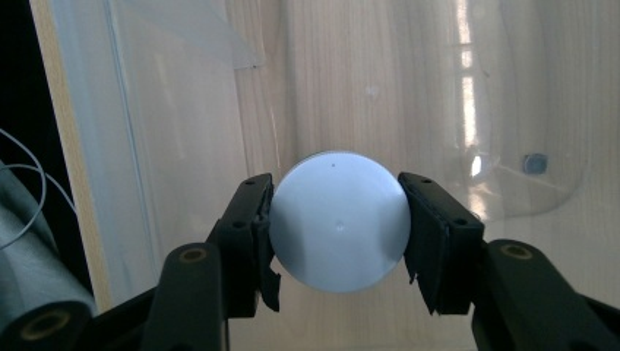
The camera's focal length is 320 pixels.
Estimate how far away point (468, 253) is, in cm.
7.1
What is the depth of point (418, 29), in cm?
15.1
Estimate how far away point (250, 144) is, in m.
0.165
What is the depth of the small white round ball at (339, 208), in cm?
9.0
